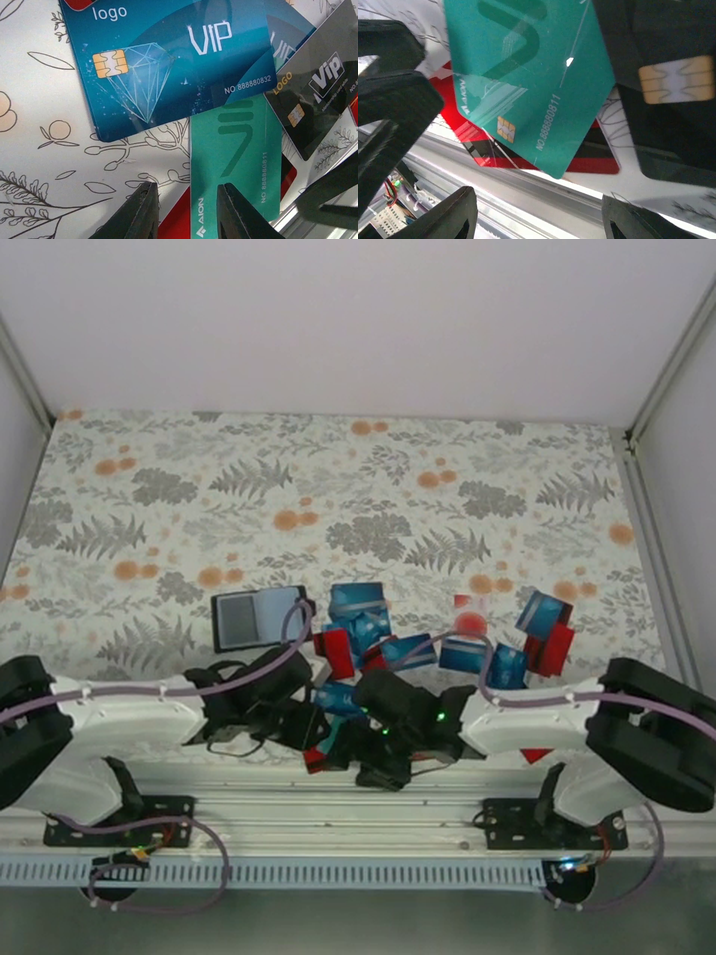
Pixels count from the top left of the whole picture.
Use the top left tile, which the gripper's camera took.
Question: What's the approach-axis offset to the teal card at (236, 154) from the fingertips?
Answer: 0.023 meters from the fingertips.

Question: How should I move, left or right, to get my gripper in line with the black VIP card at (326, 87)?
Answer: right

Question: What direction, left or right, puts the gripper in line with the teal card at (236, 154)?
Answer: The answer is right.

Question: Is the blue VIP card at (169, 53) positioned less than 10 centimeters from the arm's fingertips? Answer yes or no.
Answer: Yes.

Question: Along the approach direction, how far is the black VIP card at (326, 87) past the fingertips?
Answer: Looks like 0.060 meters.

